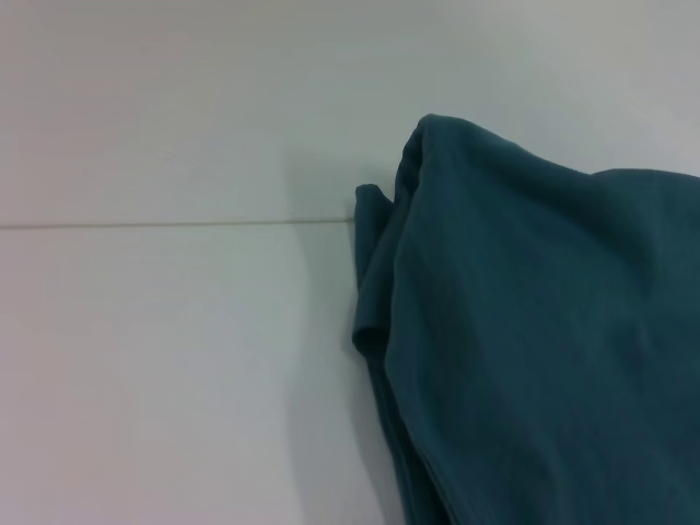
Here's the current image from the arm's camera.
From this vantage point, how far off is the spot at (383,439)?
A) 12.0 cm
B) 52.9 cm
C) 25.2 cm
C) 25.2 cm
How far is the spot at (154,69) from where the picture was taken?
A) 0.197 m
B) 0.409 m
B) 0.409 m
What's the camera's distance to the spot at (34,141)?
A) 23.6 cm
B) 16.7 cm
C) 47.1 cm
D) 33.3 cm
D) 33.3 cm
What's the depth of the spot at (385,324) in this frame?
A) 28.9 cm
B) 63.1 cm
A) 28.9 cm
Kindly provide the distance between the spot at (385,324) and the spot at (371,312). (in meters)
0.008 m
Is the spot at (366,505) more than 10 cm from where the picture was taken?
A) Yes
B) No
A) Yes
